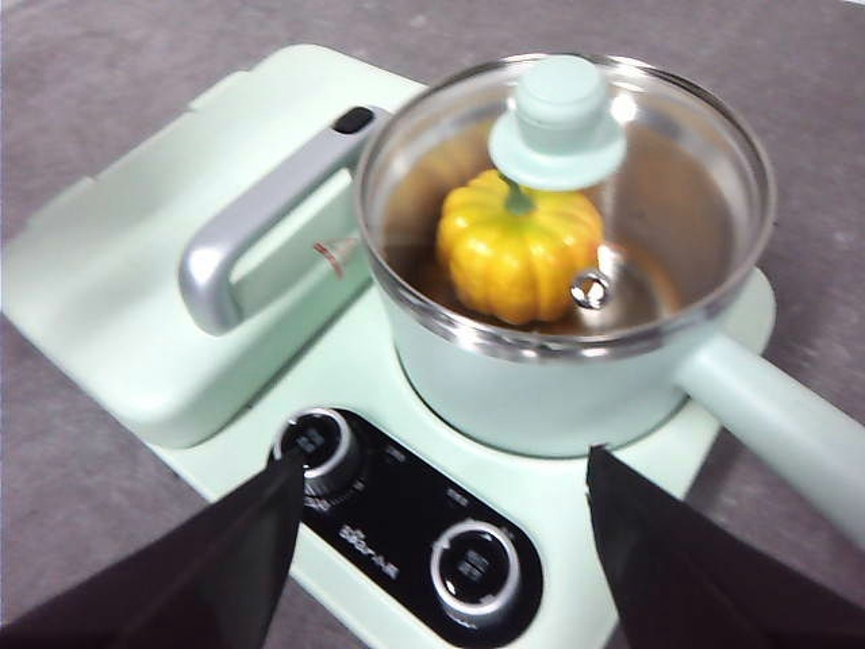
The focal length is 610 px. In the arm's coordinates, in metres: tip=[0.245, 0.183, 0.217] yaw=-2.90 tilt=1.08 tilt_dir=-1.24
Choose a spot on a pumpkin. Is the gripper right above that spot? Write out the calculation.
Pumpkin: pixel (521, 252)
Going straight down, the gripper lands at: (496, 634)
Error right in the picture: about 0.022 m
Error up in the picture: about 0.145 m
Picture right, in the arm's axes = (cos(yaw), sin(yaw)) = (cos(-2.90), sin(-2.90)) = (-0.971, -0.239)
Picture up, in the arm's axes = (-sin(yaw), cos(yaw)) = (0.239, -0.971)
Move = error right * picture right + error up * picture up = 0.022 * (-0.971, -0.239) + 0.145 * (0.239, -0.971) = (0.013, -0.146) m
Goal = tip + move = (0.245, 0.183) + (0.013, -0.146) = (0.258, 0.037) m
Distance to move = sqrt(0.013^2 + (-0.146)^2) = 0.147 m
Lined up (within 0.02 m)? 0.147 >= 0.02, so no
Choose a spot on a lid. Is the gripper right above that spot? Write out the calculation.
Lid: pixel (558, 122)
Going straight down, the gripper lands at: (496, 634)
Error right in the picture: about 0.036 m
Error up in the picture: about 0.126 m
Picture right, in the arm's axes = (cos(yaw), sin(yaw)) = (cos(-2.90), sin(-2.90)) = (-0.971, -0.239)
Picture up, in the arm's axes = (-sin(yaw), cos(yaw)) = (0.239, -0.971)
Move = error right * picture right + error up * picture up = 0.036 * (-0.971, -0.239) + 0.126 * (0.239, -0.971) = (-0.005, -0.131) m
Goal = tip + move = (0.245, 0.183) + (-0.005, -0.131) = (0.240, 0.052) m
Distance to move = sqrt((-0.005)^2 + (-0.131)^2) = 0.131 m
Lined up (within 0.02 m)? 0.131 >= 0.02, so no
